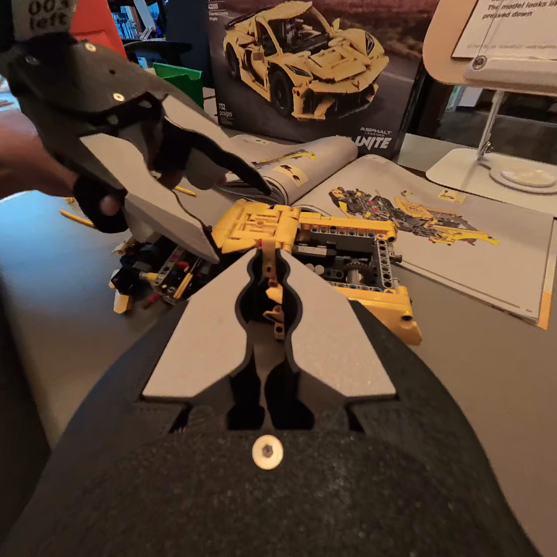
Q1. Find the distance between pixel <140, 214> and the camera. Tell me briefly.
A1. It's about 14.8 centimetres away.

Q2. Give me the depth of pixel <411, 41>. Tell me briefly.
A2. It's about 33.4 centimetres away.

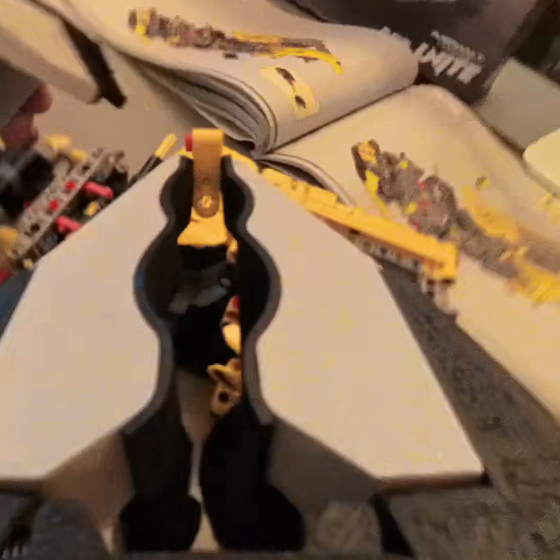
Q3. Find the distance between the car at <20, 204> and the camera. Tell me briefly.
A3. It's about 25.6 centimetres away.

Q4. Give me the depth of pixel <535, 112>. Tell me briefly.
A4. It's about 52.9 centimetres away.

